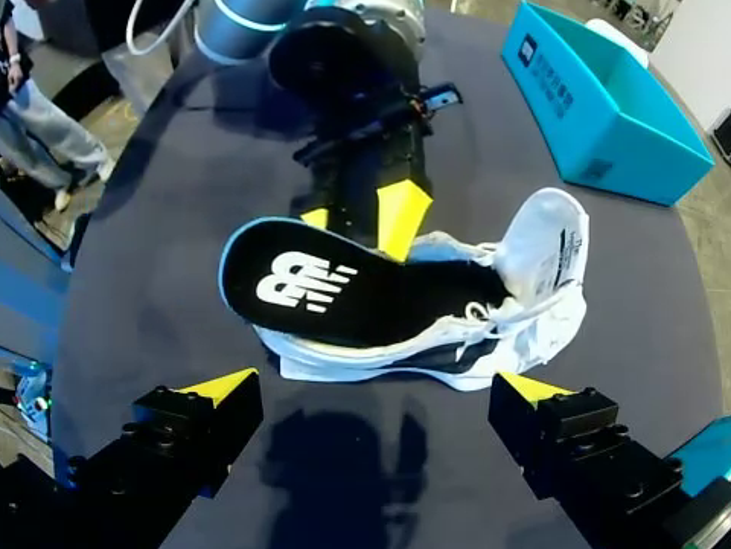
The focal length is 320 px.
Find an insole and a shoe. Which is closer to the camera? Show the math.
Insole: at (300, 279), depth ≈ 14.7 cm
Shoe: at (541, 261), depth ≈ 17.2 cm
Comparison: 14.7 < 17.2
Closer to the camera: insole
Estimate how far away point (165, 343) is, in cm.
25.1
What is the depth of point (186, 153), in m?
0.349
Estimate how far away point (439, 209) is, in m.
0.344
